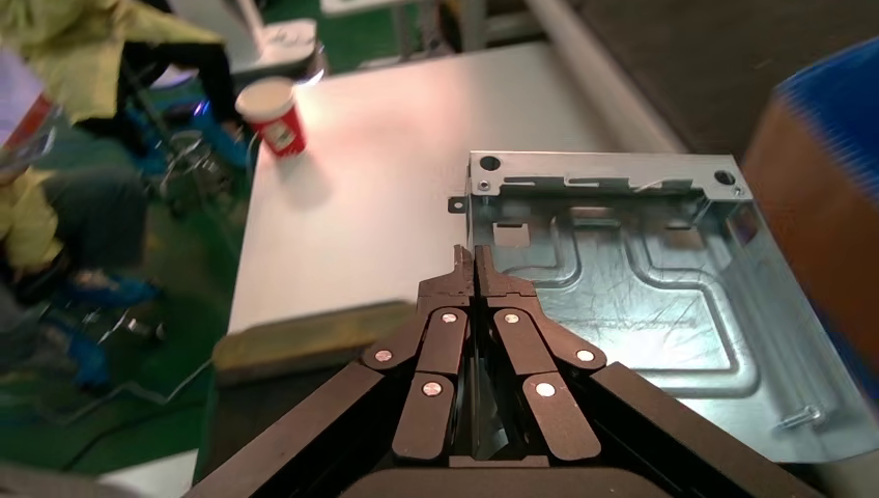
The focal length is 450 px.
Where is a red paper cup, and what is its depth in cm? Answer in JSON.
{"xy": [266, 99], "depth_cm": 70.9}
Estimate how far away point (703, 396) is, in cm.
15.5
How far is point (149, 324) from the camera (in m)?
1.619
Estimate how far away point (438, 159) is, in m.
0.714
